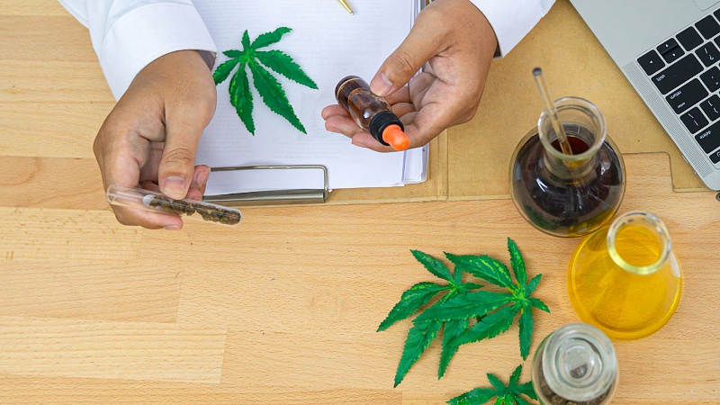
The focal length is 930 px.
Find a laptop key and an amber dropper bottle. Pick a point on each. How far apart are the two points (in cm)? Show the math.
Laptop key: at (677, 73), depth ≈ 75.1 cm
Amber dropper bottle: at (371, 112), depth ≈ 72.1 cm
Gap in the image plane ≈ 25.1 cm
Depth gap = 75.1 - 72.1 = 3.0 cm
Straight-line distance = √(gap in the image plane² + depth gap²) = √(25.1² + 3.0²) = 25.3 cm
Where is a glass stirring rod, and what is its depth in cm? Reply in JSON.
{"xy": [552, 112], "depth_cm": 63.6}
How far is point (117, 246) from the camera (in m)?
0.79
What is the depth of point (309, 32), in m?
0.81
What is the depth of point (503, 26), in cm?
76.3
